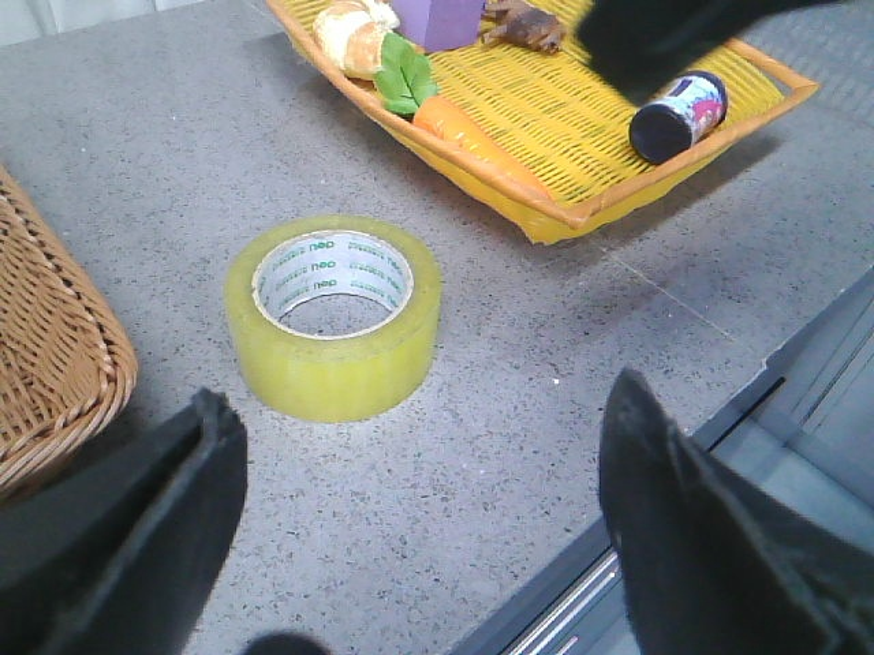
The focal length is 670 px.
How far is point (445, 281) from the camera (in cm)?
42.0
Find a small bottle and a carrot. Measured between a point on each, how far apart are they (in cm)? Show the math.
Small bottle: at (678, 116), depth ≈ 47.5 cm
Carrot: at (470, 135), depth ≈ 46.7 cm
Offset in the image plane ≈ 14.7 cm
Depth offset = 47.5 - 46.7 = 0.8 cm
Straight-line distance = √(offset in the image plane² + depth offset²) = √(14.7² + 0.8²) = 14.7 cm
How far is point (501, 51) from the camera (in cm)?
63.2
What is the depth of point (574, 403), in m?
0.358
